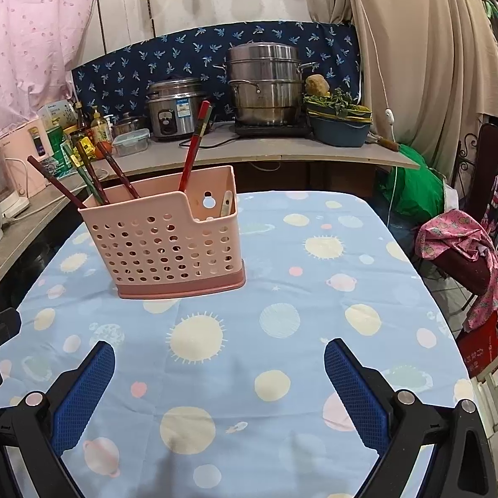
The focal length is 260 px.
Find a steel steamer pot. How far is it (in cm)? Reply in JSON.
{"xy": [265, 81], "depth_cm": 68.7}
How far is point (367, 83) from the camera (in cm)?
78.4
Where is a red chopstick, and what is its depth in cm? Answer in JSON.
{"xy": [33, 161], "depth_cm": 20.8}
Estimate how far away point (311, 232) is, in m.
0.414
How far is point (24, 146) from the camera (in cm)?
57.4
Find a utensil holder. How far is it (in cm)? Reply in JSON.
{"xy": [154, 248], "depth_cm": 29.6}
